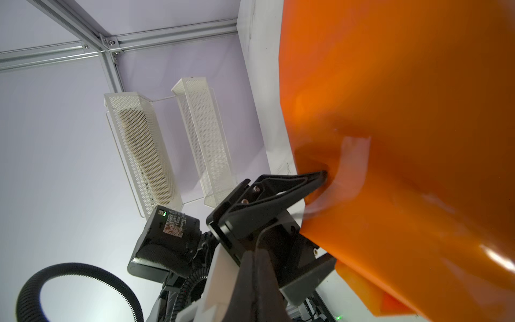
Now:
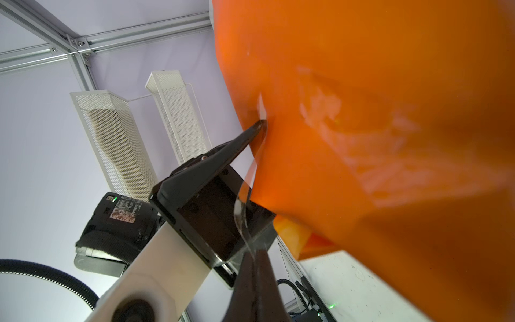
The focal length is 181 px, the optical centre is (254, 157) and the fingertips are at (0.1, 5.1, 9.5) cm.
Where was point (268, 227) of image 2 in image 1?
[323, 265]
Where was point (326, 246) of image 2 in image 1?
[404, 309]
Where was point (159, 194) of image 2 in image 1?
[222, 223]
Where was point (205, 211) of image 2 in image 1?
[258, 240]
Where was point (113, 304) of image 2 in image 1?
out of view
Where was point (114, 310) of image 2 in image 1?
out of view
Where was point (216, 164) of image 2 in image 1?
[279, 207]
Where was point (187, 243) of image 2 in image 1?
[238, 265]
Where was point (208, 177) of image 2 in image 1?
[270, 216]
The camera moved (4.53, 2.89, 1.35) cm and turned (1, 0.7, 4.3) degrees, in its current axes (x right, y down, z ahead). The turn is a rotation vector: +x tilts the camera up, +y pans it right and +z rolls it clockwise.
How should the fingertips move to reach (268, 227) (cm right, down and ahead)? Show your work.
In image 1: (323, 265)
Lens distortion: small
With the camera's turn undone = (323, 265) rotated by (-1, -0.7, -4.3) degrees = (329, 263)
Disparity in x = 329 - 268 = 61 px
Pixels from centre = 329 - 254 = 75 px
Depth = (focal length * move right - pixels from centre * move ahead) / disparity = (181 * 4.53 - 75 * 1.35) / 61 = (819.93 - 101.25) / 61 = 718.68 / 61 = 11.8 cm
Right of the camera ≈ 0.9 cm
Down from the camera ≈ 4.3 cm
Offset = (right, down, depth) - fingertips = (0.9, 4.3, 11.8) - (0.1, 5.1, 9.5) = (0.8, -0.8, 2.3) cm
Would closing now pinch that exact spot? no
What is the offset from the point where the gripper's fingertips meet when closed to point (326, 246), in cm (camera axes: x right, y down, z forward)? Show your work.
In image 1: (404, 309)
Lens distortion: small
With the camera's turn undone = (404, 309) rotated by (-1, -0.7, -4.3) degrees = (413, 301)
Disparity in x = 413 - 326 = 87 px
Pixels from centre = 413 - 254 = 159 px
Depth = (focal length * move right - pixels from centre * move ahead) / disparity = (181 * 4.53 - 159 * 1.35) / 87 = (819.93 - 214.65) / 87 = 605.28 / 87 = 7.0 cm
Right of the camera ≈ 2.8 cm
Down from the camera ≈ 3.2 cm
Offset = (right, down, depth) - fingertips = (2.8, 3.2, 7.0) - (0.1, 5.1, 9.5) = (2.7, -1.9, -2.5) cm
Would closing now pinch that exact spot? no
